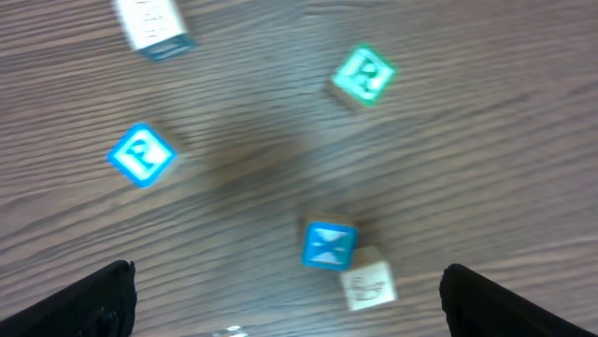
In the wrist camera image, the vertical offset of the green cube at (x=362, y=79) from the gripper's pointing line is 4.4 centimeters up.
In the wrist camera image, the vertical offset of the pale wooden cube at (x=368, y=281) from the gripper's pointing line is 7.9 centimeters down.
The fingertips would draw level with the pale wooden cube at (x=368, y=281) after a forward move of 7.8 centimeters.
The pale wooden cube at (x=368, y=281) is positioned to the gripper's right.
